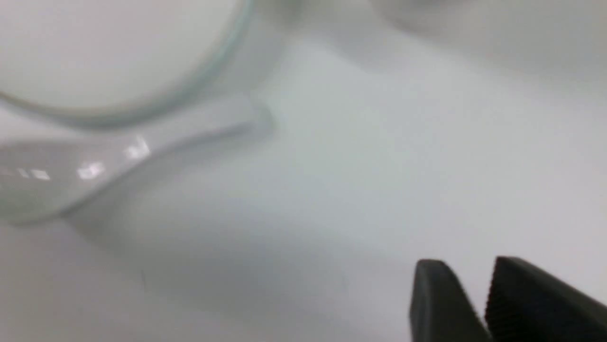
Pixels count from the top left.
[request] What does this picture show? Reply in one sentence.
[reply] A glossy white spoon lies on a pale surface beside a round white dish, with dark gripper tips at the lower right.
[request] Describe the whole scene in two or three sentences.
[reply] A blurry close-up looks down on a pale, mostly bare surface. A shiny white spoon lies at the left, below a rounded white dish that is cut off by the frame, and a blurred greyish object sits at the top edge. Two dark gripper tips reach in from the lower right corner.
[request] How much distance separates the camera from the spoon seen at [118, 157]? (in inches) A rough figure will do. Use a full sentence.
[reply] The spoon seen at [118, 157] lies at roughly 9 inches from the camera.
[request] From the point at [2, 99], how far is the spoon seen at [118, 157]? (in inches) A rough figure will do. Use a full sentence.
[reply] Between the point at [2, 99] and the spoon seen at [118, 157], the distance is 3 inches.
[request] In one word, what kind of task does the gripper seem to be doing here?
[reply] Grasping
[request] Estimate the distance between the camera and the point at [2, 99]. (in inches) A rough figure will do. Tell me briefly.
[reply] The point at [2, 99] sits 9 inches from the camera.
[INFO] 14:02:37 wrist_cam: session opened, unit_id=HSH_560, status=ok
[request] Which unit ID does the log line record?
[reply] The unit ID recorded is HSH_560.
